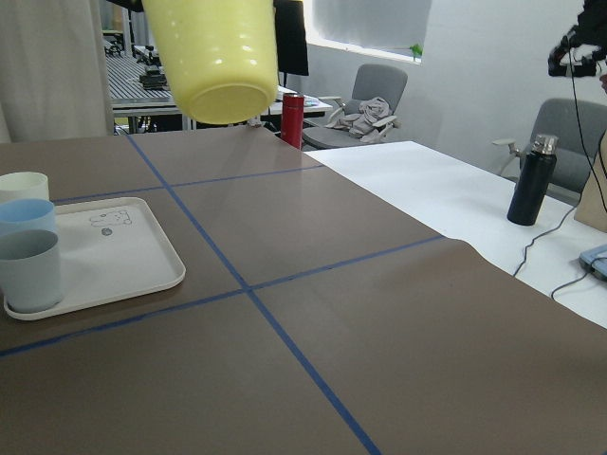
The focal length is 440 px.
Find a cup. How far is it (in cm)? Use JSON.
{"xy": [30, 261], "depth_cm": 49.7}
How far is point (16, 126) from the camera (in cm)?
157.1
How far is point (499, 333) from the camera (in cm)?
57.7
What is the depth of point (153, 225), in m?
0.751
